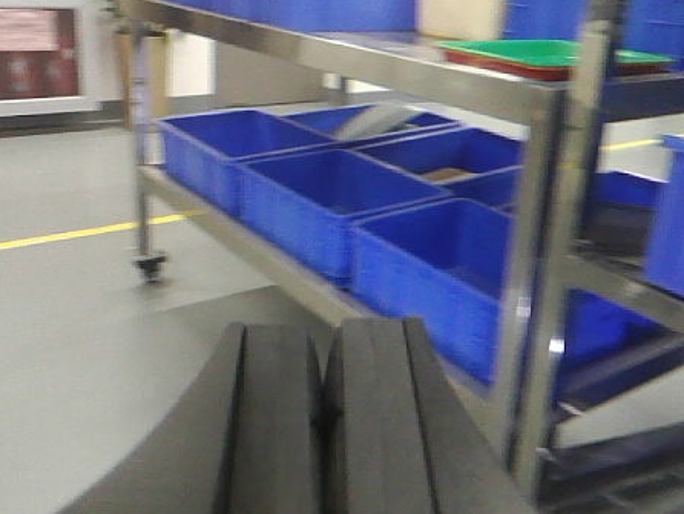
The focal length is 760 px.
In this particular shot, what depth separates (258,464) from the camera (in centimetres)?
8.8

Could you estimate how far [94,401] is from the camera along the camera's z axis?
1.806 meters

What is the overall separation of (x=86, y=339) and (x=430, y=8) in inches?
49.09

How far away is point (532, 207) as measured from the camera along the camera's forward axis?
1053mm

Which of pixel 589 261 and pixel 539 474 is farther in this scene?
pixel 539 474

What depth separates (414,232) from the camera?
1603 mm

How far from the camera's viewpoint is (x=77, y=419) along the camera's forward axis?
1.735 m

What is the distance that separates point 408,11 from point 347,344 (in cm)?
174.6

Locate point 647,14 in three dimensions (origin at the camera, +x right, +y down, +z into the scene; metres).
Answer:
(0.525, -0.416, 1.278)

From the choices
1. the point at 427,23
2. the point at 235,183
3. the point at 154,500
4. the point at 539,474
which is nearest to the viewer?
the point at 154,500

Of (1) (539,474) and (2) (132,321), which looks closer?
(1) (539,474)

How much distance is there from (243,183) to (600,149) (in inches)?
39.53

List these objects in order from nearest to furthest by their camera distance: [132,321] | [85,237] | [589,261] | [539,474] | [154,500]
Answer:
[154,500] < [589,261] < [539,474] < [132,321] < [85,237]

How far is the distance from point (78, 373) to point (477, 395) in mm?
1101

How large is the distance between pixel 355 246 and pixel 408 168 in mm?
678

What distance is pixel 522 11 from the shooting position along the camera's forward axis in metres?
1.521

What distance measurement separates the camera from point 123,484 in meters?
0.079

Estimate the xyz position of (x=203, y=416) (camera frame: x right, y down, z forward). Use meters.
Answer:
(-0.017, 0.019, 0.092)

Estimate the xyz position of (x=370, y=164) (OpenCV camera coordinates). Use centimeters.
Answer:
(7.2, -22.9, 186.1)

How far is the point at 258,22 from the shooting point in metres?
1.610

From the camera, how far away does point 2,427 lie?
1694 millimetres

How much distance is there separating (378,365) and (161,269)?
7.994 feet
